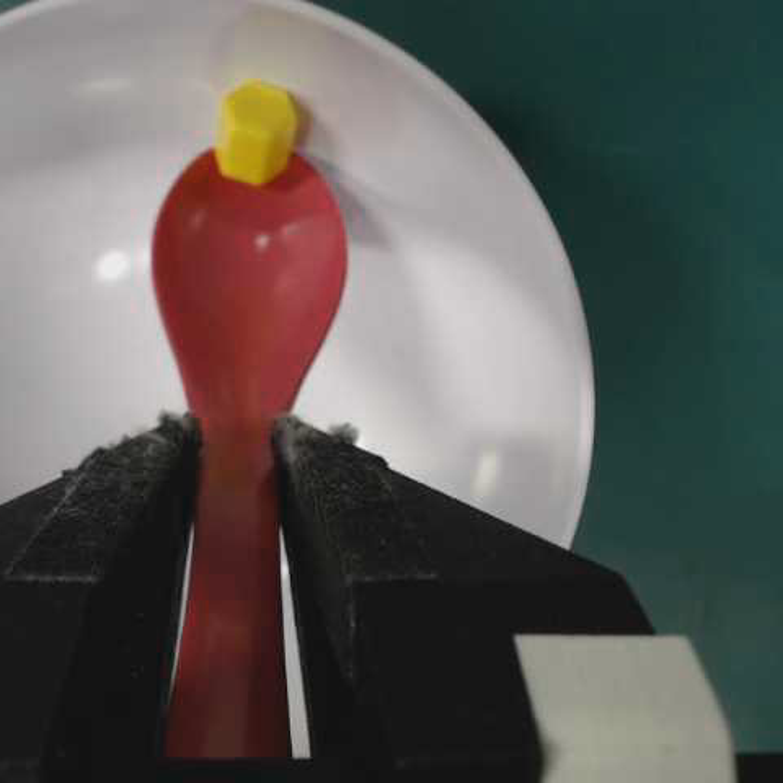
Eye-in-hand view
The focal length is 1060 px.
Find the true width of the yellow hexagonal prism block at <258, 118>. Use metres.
A gripper closing on the yellow hexagonal prism block at <258, 118> needs an opening of about 0.014 meters.
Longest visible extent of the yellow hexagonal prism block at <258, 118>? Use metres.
Based on the photo, the length of the yellow hexagonal prism block at <258, 118> is estimated at 0.020 meters.
